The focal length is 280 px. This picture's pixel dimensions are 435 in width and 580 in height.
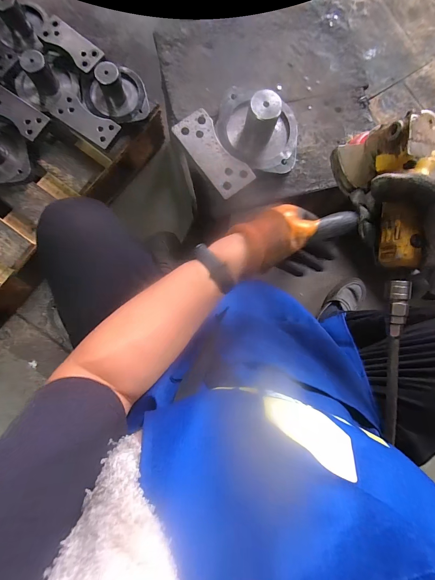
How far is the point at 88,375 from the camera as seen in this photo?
0.821 feet

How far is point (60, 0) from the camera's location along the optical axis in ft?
2.69

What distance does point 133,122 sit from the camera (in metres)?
0.64

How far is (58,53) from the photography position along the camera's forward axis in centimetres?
63.3

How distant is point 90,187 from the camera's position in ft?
2.17

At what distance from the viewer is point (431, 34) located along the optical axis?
79.2 cm

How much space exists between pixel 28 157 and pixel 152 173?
0.29 m

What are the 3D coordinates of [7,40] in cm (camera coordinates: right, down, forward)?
(-50.3, -59.9, 66.6)

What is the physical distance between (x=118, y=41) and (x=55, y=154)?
0.49 m

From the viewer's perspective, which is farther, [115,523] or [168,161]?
[168,161]

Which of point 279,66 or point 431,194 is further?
point 279,66

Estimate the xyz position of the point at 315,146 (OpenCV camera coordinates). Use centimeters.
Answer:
(18.0, -26.2, 50.7)

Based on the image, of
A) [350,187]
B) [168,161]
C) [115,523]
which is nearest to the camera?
[115,523]

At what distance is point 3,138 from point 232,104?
0.52 metres

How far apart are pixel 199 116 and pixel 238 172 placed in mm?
110

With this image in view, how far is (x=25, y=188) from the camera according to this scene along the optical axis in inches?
24.52

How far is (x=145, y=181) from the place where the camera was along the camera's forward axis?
0.77m

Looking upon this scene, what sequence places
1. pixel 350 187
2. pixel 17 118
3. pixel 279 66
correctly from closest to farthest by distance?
pixel 350 187, pixel 279 66, pixel 17 118

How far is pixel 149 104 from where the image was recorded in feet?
2.17

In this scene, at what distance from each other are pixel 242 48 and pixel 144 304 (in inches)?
20.95

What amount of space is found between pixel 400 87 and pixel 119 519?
3.512 ft

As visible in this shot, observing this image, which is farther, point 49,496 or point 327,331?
point 327,331

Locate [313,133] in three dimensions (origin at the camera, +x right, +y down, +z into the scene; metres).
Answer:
(0.177, -0.288, 0.511)
